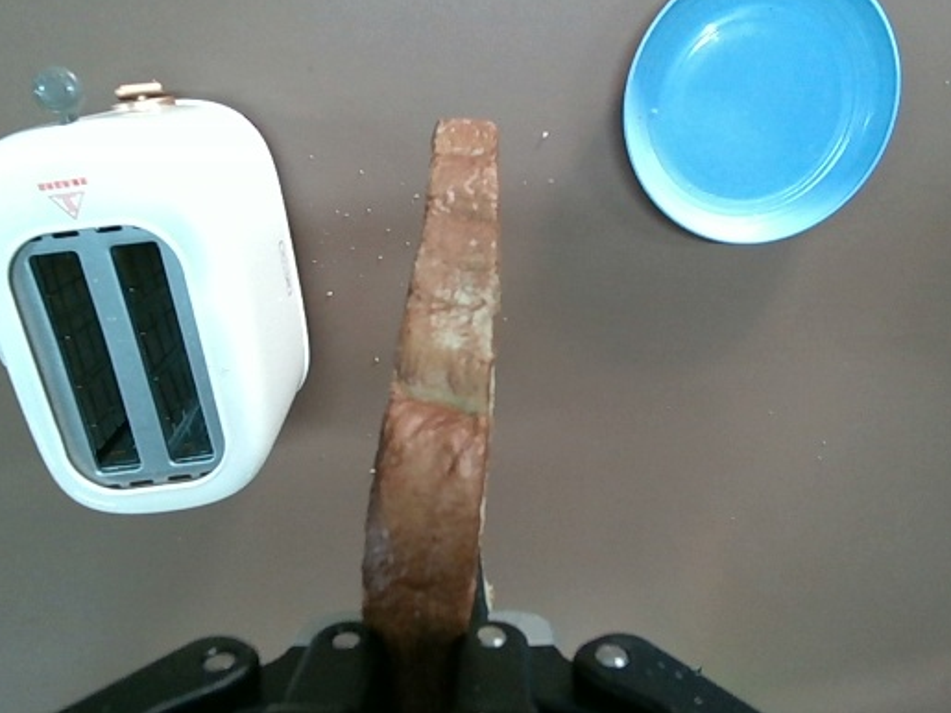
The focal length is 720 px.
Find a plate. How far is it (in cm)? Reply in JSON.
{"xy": [761, 91], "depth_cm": 51.2}
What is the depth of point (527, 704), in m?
0.09
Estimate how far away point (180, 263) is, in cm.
36.3
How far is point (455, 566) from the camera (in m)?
0.11
